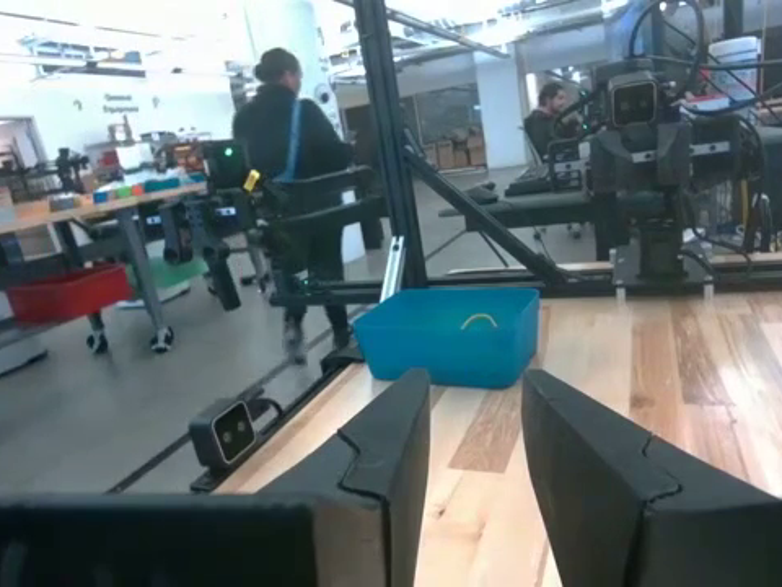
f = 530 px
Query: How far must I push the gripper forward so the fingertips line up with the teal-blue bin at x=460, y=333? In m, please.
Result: 0.377 metres
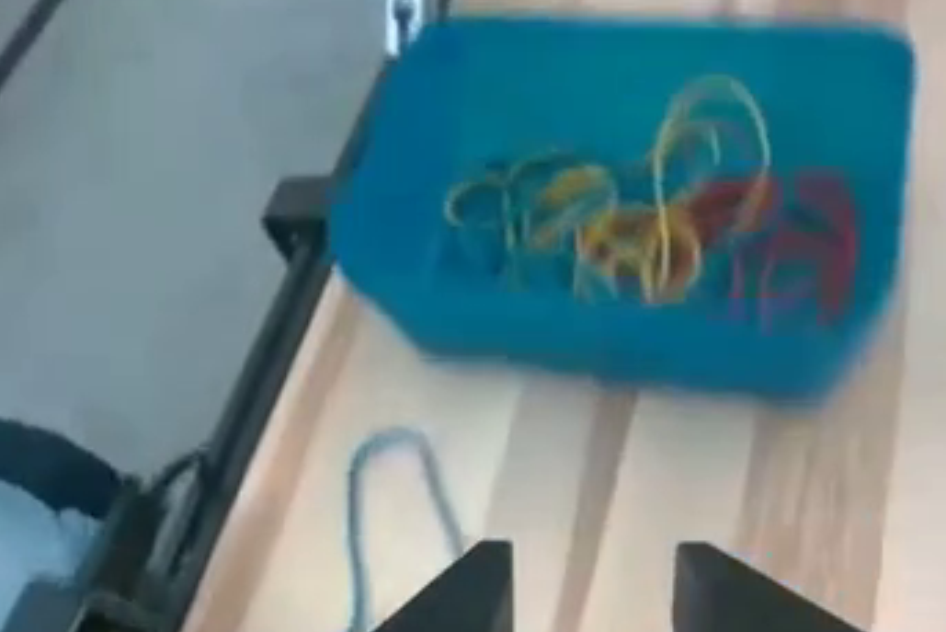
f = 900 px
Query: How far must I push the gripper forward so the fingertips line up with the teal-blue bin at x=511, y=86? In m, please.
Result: 0.293 metres
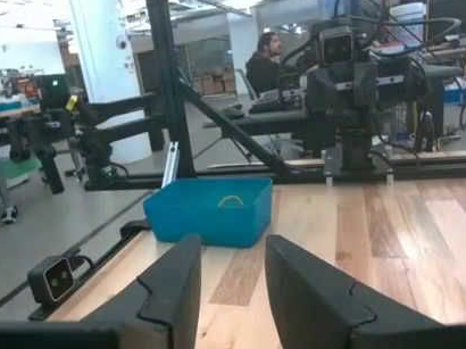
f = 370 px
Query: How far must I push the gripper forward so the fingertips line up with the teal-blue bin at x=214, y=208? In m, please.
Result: 0.378 metres
